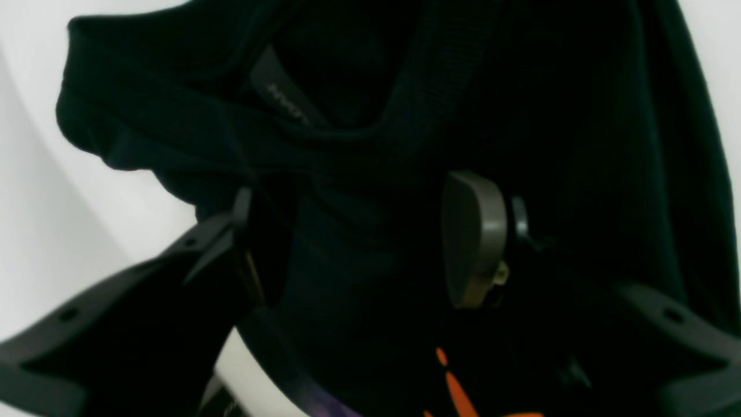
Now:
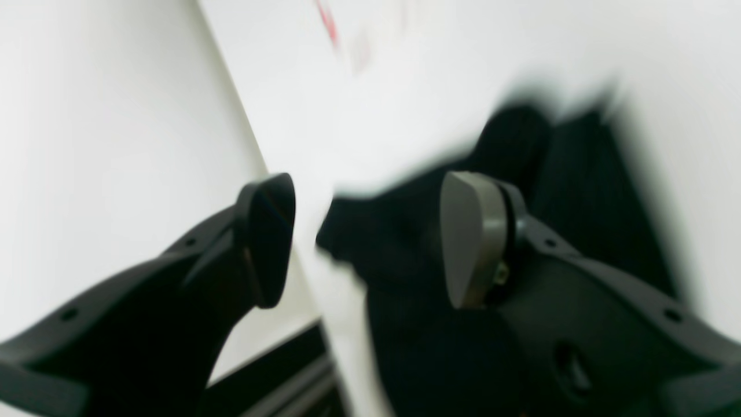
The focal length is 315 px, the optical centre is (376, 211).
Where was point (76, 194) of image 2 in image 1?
out of view
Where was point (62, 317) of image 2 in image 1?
on the gripper
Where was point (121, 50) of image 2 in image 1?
out of view
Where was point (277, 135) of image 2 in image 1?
[29, 31]
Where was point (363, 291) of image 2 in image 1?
hidden
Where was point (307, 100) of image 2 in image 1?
out of view
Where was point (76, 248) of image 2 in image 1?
out of view
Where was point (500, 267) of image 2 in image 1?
on the gripper
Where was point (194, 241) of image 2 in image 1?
on the gripper
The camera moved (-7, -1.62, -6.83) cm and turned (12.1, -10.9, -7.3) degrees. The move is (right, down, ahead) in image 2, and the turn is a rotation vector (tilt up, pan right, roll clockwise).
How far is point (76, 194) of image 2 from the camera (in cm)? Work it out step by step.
Match in image 1: out of view, so can't triangulate
Depth by eye ≈ 36.3 cm
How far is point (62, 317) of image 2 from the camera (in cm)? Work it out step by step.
Match in image 1: it moves with the camera, so can't triangulate
Depth by eye ≈ 5.2 cm
